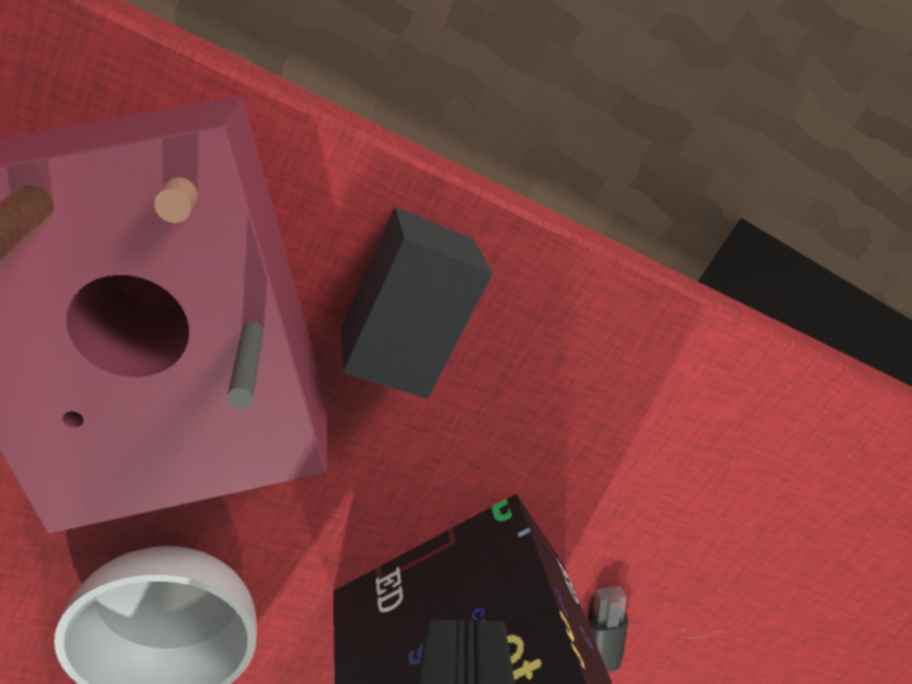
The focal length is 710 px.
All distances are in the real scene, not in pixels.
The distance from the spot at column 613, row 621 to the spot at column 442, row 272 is 19.2 centimetres.
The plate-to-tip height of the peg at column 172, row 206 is 1.0 centimetres.
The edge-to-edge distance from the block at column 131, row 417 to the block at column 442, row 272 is 1.1 centimetres.
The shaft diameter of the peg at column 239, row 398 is 0.5 centimetres.
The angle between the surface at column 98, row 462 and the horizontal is 0 deg.
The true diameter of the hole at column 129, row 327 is 2.9 centimetres.
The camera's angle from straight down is 29 deg.
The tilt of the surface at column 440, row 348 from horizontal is 0 deg.
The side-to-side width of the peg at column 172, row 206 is 0.8 centimetres.
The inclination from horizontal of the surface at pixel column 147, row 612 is 0 deg.
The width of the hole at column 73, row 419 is 0.5 centimetres.
